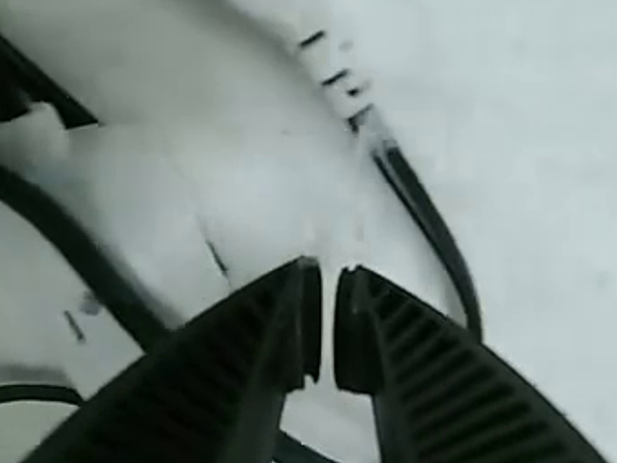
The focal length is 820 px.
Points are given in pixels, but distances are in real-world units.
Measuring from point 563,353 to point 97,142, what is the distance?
10.0 centimetres

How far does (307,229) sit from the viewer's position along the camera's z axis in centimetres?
15.6

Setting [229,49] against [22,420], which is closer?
[229,49]

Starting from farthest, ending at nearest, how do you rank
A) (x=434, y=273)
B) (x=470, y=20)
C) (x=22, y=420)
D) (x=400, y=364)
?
(x=22, y=420), (x=434, y=273), (x=470, y=20), (x=400, y=364)

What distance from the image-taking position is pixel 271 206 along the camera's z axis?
154 mm

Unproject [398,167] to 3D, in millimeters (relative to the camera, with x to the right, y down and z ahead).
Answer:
(16, -11, 144)

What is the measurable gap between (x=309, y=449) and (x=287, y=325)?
66mm

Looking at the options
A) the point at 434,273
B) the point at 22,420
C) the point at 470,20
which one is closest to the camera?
the point at 470,20

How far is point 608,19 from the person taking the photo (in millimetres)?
128

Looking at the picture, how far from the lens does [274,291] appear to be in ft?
0.422

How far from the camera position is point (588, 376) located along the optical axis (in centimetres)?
17.0

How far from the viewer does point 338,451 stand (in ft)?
0.621

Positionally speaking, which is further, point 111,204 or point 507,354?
point 507,354

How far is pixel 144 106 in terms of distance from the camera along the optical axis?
0.476 ft

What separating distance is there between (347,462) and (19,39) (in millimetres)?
114

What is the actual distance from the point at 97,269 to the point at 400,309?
0.160ft

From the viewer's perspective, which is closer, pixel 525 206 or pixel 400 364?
pixel 400 364

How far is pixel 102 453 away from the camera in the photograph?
0.094 m

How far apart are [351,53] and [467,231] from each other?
0.041 meters

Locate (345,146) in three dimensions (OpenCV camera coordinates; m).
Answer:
(0.007, -0.015, 0.146)

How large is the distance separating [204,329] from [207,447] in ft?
0.081

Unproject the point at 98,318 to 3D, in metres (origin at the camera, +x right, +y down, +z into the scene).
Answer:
(-0.035, 0.015, 0.143)

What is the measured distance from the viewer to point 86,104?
0.146m
